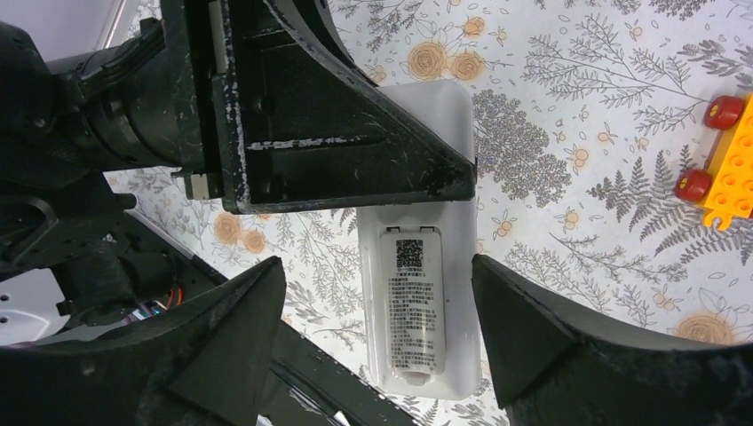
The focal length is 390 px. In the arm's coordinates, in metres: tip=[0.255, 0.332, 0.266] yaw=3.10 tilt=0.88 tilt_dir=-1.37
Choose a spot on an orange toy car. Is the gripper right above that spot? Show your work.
Orange toy car: pixel (717, 186)
Where the gripper would land: (380, 263)
Offset right in the image ≈ 0.218 m
Offset up in the image ≈ 0.037 m
Image right, in the arm's axes = (cos(yaw), sin(yaw)) = (cos(3.10), sin(3.10)) = (-0.999, 0.042)
Image up, in the arm's axes = (-sin(yaw), cos(yaw)) = (-0.042, -0.999)
Move = offset right × image right + offset up × image up = 0.218 × (-0.999, 0.042) + 0.037 × (-0.042, -0.999) = (-0.219, -0.028) m
Goal = tip + move = (0.255, 0.332) + (-0.219, -0.028) = (0.036, 0.304) m
Length of the move = √((-0.219)² + (-0.028)²) = 0.221 m
Lined up (within 0.02 m)? 0.221 ≥ 0.02, so no
